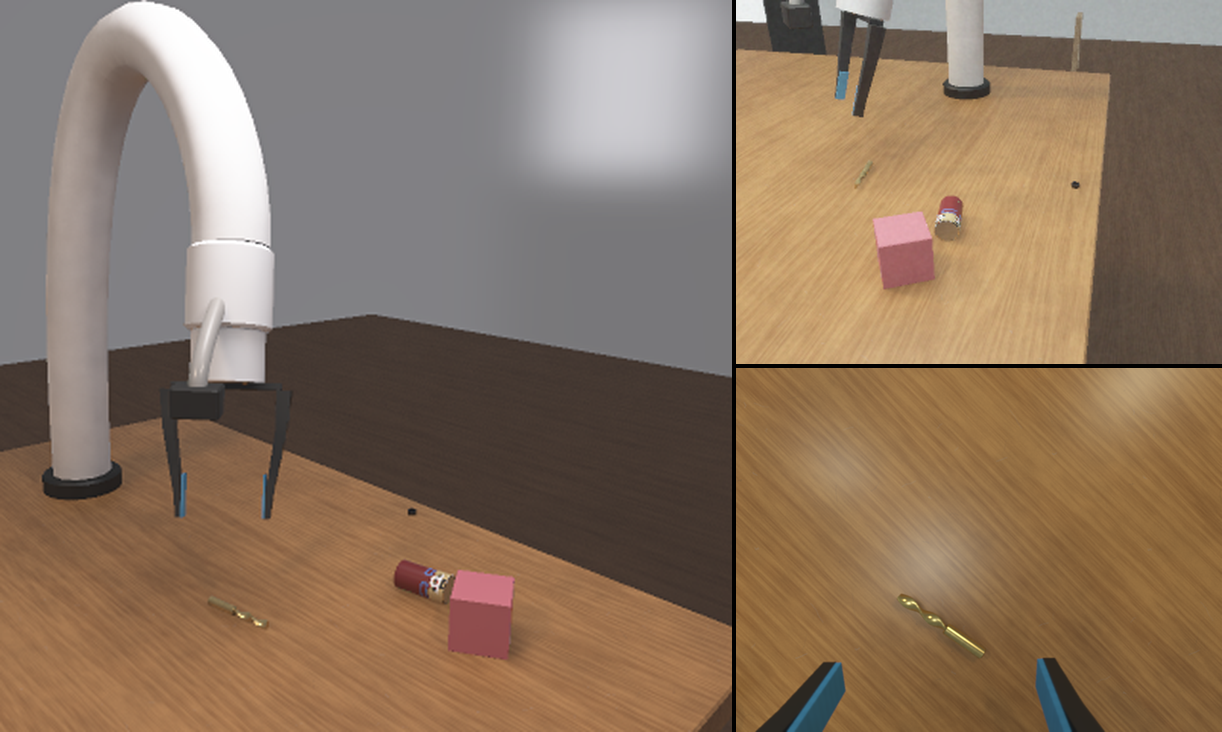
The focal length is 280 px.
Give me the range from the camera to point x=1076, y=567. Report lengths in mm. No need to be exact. 189 mm
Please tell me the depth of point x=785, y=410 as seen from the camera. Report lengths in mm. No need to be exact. 186 mm
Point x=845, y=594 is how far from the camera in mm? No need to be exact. 184 mm
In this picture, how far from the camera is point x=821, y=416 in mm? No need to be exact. 186 mm
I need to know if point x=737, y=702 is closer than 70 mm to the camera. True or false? False
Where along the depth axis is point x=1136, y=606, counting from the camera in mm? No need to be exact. 189 mm
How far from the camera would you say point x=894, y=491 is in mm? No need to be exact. 186 mm
